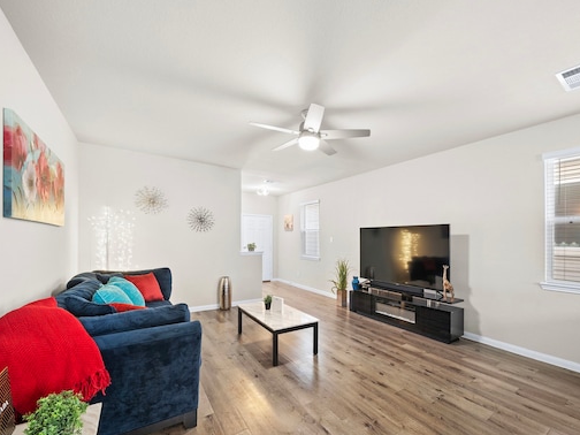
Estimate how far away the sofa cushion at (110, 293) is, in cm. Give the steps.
Edges: (92, 300), (131, 300)
True size ≈ 34.8 cm
Size in pixels = 131 - 92 = 39 px
Focal length ≈ 280 px
Distance from the camera = focal length * true size / size in pixels = 280 * 34.8 / 39 = 249.8 cm
